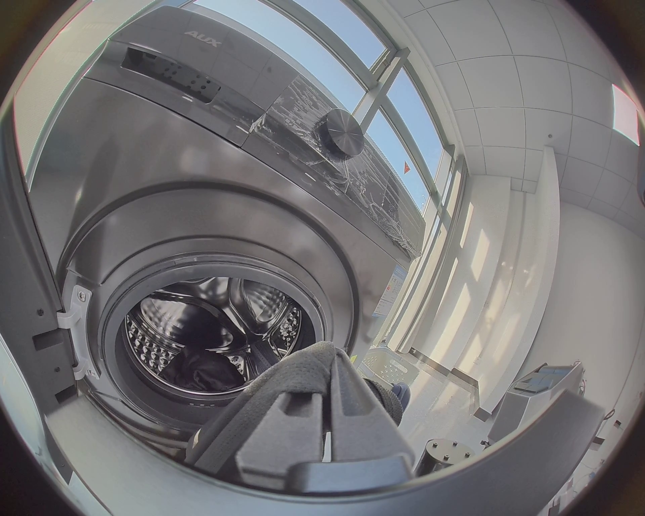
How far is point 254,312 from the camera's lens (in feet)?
1.692

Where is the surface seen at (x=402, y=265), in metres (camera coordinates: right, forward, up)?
(0.163, 0.335, -0.015)

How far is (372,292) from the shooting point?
29.7 cm

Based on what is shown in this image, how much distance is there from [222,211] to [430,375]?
8.578ft

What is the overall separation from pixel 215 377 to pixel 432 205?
8.094 ft

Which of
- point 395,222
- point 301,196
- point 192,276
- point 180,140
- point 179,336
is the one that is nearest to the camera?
point 180,140

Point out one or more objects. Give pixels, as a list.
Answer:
- cloth (283, 383)

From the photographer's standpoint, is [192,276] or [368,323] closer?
[192,276]

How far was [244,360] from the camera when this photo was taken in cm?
48.1

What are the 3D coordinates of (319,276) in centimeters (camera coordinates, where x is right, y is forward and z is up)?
(-0.3, 23.6, -2.5)

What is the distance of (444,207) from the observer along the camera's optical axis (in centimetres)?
193.0

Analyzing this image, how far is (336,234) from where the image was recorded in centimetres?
21.8

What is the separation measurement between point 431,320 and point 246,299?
92.09 inches

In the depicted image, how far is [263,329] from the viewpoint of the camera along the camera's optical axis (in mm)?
552

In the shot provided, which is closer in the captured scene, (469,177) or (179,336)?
(179,336)

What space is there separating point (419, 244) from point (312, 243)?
25.1 centimetres

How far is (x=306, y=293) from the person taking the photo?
223 mm

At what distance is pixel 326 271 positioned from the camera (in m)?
0.238
